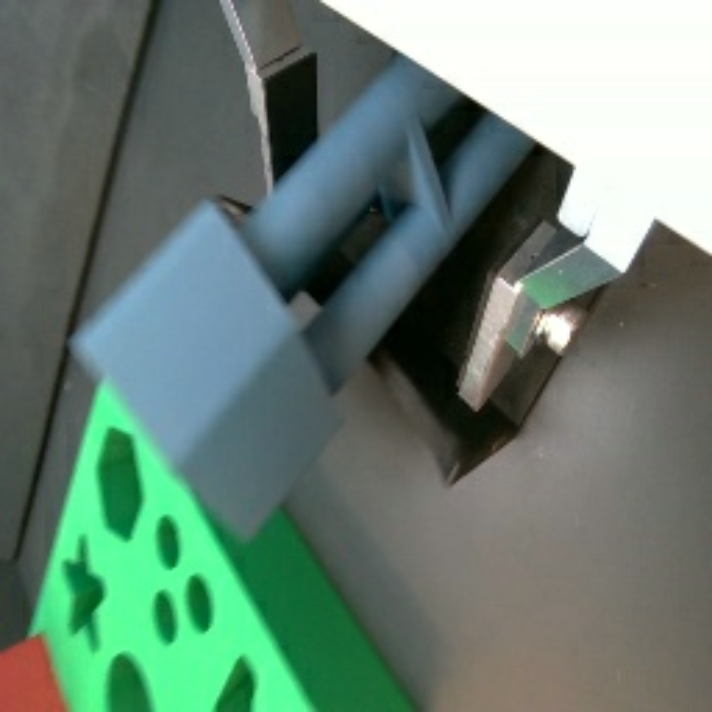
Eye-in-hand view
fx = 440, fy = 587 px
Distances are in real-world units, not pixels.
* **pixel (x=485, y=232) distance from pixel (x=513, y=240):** 12 millimetres.
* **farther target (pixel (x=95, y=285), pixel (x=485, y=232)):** Pixel (x=95, y=285).
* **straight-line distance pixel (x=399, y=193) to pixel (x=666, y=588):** 140 millimetres.
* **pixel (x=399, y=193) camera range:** 150 millimetres.
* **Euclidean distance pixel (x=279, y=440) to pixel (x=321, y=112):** 163 millimetres.
